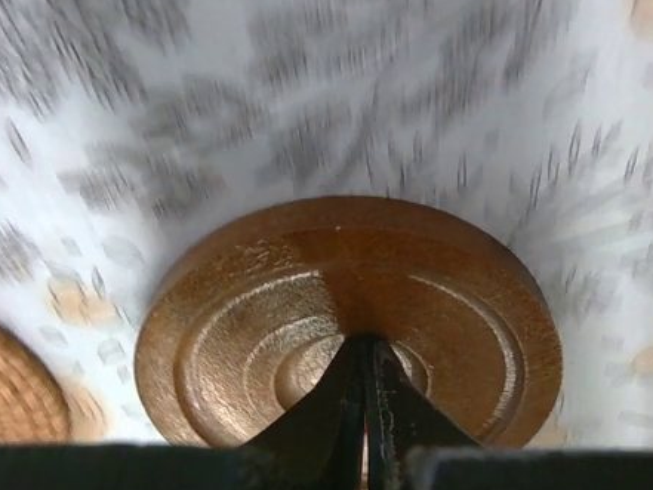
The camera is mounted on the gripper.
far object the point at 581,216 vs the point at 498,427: The point at 498,427
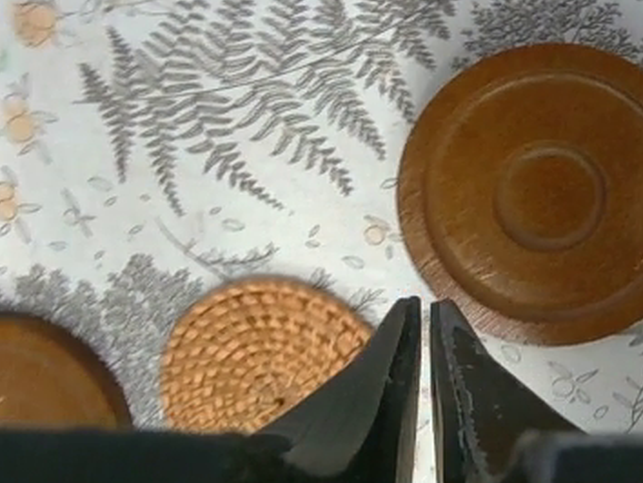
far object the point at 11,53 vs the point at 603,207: The point at 11,53
